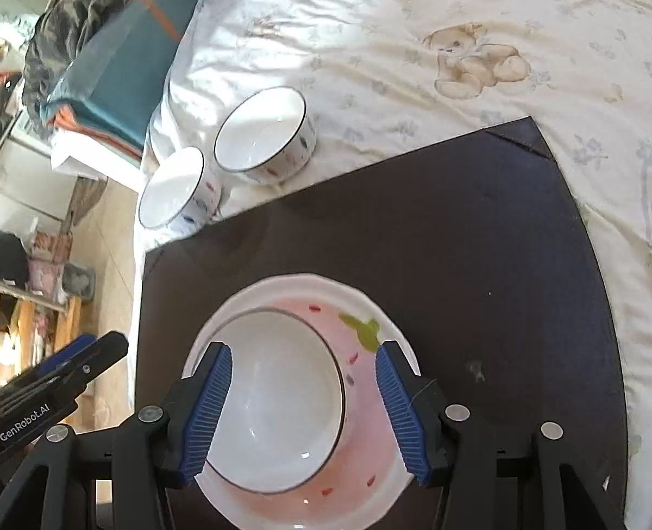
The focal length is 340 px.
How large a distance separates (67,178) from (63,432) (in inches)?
114.66

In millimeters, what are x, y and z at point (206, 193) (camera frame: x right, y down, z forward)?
(-131, -80, 348)

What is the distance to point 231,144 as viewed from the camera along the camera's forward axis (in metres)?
0.344

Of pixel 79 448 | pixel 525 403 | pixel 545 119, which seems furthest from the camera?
pixel 545 119

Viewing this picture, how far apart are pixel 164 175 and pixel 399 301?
0.324 metres

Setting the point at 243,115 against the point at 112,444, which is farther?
the point at 243,115

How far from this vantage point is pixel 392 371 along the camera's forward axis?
102mm

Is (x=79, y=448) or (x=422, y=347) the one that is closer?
(x=79, y=448)

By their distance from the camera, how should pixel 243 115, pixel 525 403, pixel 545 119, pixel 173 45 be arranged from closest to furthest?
pixel 525 403 < pixel 545 119 < pixel 243 115 < pixel 173 45

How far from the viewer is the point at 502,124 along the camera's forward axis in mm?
250

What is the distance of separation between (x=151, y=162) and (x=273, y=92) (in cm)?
27.8

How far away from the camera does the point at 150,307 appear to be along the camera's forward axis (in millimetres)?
382

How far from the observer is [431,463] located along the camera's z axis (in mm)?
66

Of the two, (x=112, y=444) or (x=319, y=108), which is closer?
(x=112, y=444)

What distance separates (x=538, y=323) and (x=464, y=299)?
0.058m

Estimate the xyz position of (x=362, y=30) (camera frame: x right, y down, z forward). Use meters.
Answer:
(0.055, -0.318, 0.372)

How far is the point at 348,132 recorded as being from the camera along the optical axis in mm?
328

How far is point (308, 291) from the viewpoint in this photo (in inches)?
9.42

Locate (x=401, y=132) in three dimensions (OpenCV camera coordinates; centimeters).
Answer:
(7.4, -12.6, 29.9)

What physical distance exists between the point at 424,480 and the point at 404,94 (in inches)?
13.37

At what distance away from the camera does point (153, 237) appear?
1.392ft

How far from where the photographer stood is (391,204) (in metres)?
0.280

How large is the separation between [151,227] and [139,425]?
32.7 centimetres
